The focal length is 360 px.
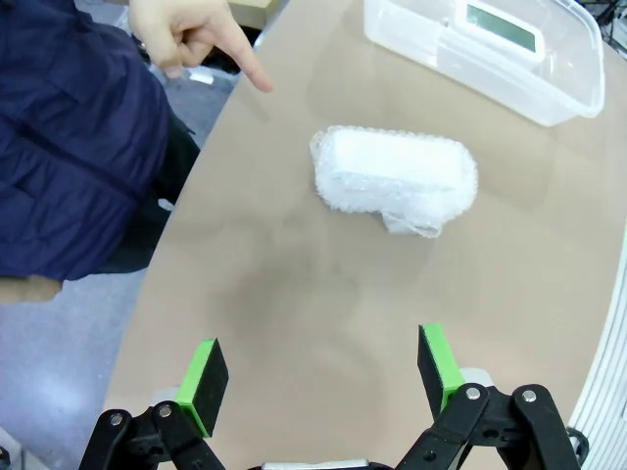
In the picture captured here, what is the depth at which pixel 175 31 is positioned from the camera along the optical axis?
0.764ft

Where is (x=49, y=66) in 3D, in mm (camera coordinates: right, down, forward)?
(-272, -178, 256)

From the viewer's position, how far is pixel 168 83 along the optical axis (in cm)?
133.7

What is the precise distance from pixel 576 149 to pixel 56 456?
7.217 ft

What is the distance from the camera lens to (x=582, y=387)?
1.220ft

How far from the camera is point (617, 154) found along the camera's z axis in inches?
16.21

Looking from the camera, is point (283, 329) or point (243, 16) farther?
point (243, 16)

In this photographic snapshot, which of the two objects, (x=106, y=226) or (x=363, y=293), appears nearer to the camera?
(x=363, y=293)

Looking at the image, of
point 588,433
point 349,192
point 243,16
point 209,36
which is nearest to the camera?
point 209,36

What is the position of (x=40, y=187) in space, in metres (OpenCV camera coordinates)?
(-0.309, -0.059, 0.309)

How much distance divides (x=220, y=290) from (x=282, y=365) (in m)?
0.107

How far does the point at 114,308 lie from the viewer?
127.2 centimetres

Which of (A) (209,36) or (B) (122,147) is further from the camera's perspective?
(B) (122,147)

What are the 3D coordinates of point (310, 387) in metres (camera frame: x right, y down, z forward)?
(-0.007, 0.161, 0.369)

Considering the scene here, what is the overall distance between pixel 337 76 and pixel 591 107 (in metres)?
0.317

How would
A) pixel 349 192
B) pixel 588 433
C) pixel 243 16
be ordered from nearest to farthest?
1. pixel 349 192
2. pixel 588 433
3. pixel 243 16

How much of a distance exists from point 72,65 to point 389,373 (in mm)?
492

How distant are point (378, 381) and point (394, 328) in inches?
2.46

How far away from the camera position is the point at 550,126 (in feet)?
1.349

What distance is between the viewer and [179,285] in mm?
378

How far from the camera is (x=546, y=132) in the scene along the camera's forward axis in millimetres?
410

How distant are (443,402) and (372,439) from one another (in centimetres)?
32.1

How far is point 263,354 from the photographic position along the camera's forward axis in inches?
14.65
